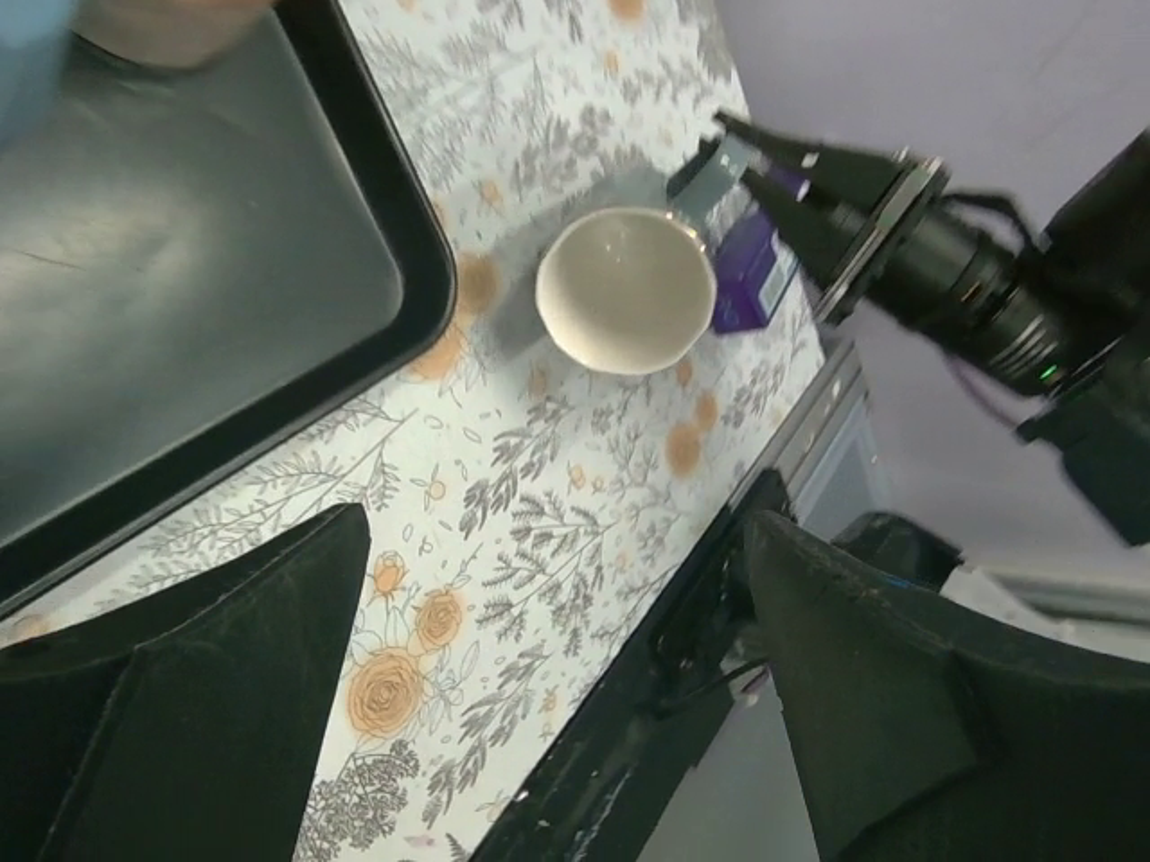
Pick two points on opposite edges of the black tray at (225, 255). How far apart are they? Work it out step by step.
Physical size ≈ 13.3 cm
Edges: (49, 120), (260, 453)
Apparent size = √((260 - 49)² + (453 - 120)²) = 394 px
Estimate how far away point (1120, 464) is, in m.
0.302
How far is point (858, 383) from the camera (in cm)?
70.5
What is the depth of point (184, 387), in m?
0.266
